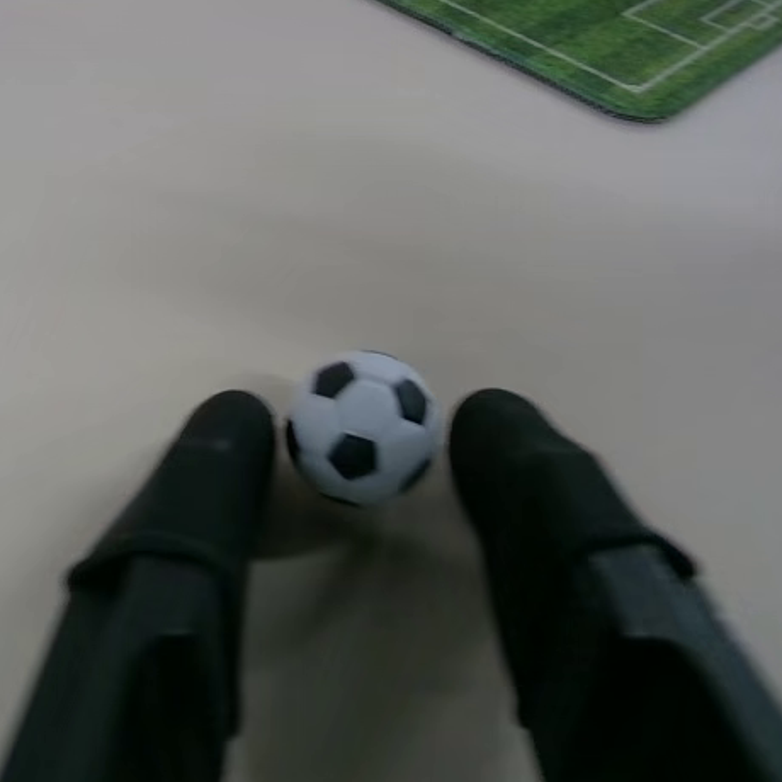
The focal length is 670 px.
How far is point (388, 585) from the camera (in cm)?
9.0
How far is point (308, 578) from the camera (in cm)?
9.1
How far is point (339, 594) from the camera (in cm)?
8.9
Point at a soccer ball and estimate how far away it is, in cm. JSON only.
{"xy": [361, 427], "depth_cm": 9.5}
